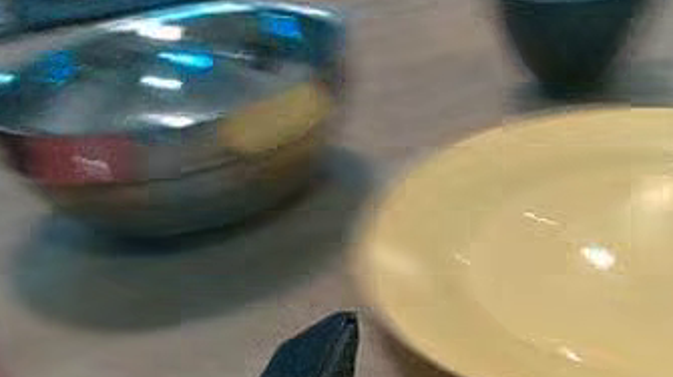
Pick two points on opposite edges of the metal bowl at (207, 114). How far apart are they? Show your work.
True span ≈ 15.0 cm
Endpoints: (5, 160), (344, 84)
Apparent span = √((344 − 5)² + (160 − 84)²) = 347 px
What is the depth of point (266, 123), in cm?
34.6
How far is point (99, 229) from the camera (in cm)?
36.6
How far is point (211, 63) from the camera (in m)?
0.434
